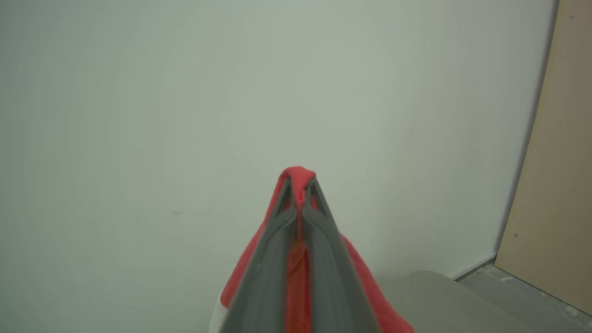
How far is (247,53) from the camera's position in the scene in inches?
16.72

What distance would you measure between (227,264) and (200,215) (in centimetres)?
14.3

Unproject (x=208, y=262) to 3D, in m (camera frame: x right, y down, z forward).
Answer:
(-0.201, 0.196, 0.511)

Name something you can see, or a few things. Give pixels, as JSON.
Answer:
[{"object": "beige panel", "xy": [551, 184]}]

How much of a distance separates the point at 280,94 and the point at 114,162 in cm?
34.0

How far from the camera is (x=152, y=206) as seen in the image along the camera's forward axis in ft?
1.438

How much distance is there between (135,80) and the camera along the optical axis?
1.219 feet

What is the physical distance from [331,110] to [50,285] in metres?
0.670

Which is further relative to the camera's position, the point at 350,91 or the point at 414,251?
the point at 414,251

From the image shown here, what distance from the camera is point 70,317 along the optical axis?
0.408 m

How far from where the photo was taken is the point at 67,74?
331 millimetres

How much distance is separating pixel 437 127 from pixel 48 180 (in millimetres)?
959

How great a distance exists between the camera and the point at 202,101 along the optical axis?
42.2 centimetres

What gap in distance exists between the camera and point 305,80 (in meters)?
0.489

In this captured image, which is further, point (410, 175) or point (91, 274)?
point (410, 175)

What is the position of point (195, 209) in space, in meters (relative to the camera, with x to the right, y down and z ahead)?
(-0.214, 0.069, 0.476)

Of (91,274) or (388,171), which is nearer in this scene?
(91,274)

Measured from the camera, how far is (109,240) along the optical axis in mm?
416
